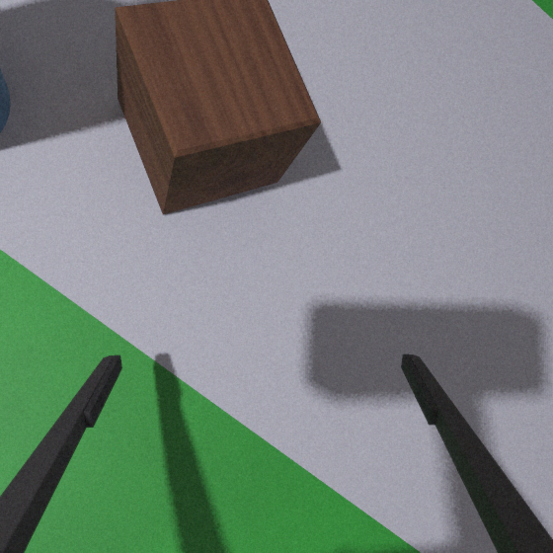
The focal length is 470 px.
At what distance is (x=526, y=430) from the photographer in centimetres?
20.0

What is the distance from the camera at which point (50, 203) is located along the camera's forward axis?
16.2 cm

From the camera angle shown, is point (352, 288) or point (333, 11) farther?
point (333, 11)

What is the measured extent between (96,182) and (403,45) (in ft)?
0.53

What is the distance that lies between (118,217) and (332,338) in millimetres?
92

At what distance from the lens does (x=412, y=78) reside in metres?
0.23

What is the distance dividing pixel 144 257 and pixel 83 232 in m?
0.02

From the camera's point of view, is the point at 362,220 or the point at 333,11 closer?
the point at 362,220

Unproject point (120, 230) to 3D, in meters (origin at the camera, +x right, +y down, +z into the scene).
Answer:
(-0.056, -0.016, 0.167)

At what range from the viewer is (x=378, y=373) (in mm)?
185

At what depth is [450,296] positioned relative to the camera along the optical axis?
0.20 m

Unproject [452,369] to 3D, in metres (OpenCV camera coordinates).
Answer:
(0.074, 0.039, 0.195)

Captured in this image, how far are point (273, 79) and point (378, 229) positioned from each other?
0.272ft

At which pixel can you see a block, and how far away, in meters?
(209, 97), 0.135 meters

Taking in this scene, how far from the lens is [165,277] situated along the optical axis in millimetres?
168

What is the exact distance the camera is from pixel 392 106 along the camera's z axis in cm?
21.8

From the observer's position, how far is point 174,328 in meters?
0.17

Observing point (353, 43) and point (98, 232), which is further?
point (353, 43)
